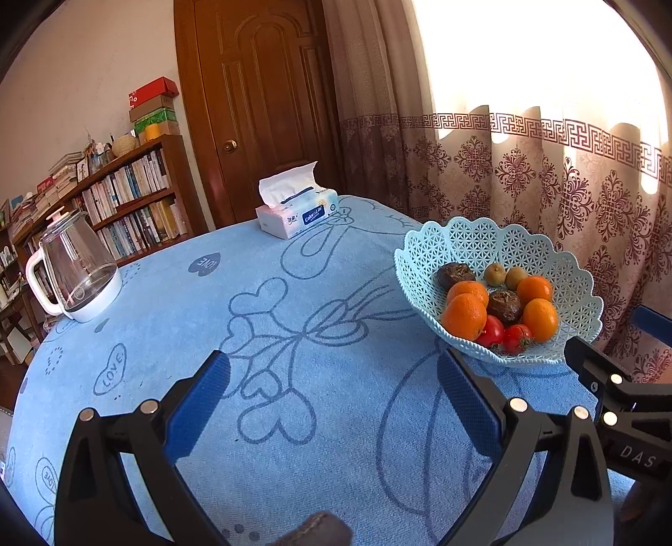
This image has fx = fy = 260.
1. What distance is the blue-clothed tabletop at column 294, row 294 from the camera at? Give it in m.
0.294 m
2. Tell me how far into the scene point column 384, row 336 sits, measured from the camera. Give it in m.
0.225 m
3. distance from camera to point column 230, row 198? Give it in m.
1.307 m
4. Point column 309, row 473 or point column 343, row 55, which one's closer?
point column 309, row 473
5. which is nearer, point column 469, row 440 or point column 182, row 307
point column 469, row 440
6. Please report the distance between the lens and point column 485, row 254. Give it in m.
0.274 m
